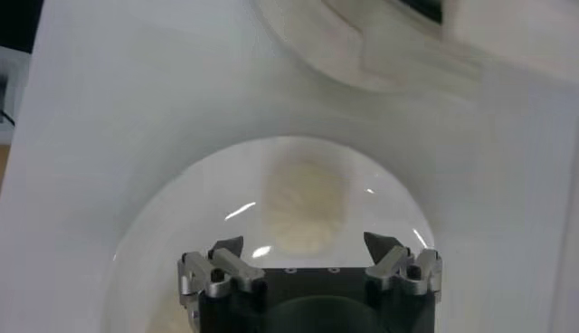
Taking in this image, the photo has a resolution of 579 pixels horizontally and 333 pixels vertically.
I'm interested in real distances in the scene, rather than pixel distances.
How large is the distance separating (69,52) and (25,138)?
79mm

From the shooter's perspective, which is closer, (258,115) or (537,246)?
(258,115)

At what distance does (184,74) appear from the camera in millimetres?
268

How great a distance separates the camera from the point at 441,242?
0.326 meters

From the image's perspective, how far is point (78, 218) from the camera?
0.816 ft

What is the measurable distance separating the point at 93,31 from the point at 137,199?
0.489 ft

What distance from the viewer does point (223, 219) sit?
0.269 meters

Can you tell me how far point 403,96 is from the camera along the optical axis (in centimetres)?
31.6

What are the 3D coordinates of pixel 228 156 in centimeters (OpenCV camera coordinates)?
(-5.3, -1.3, 25.2)

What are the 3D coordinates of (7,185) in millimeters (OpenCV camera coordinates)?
(-229, 11, 238)

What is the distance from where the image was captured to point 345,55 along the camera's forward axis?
11.56 inches

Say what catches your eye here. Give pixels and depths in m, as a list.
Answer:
- bun (304, 200): 0.281 m

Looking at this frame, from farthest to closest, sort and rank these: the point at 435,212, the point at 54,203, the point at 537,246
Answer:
the point at 537,246 → the point at 435,212 → the point at 54,203

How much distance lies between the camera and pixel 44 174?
244 mm

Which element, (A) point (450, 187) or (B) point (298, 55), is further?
(A) point (450, 187)

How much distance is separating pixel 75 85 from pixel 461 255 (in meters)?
0.418

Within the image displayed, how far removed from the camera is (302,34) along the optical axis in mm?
286

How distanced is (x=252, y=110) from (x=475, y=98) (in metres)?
0.253
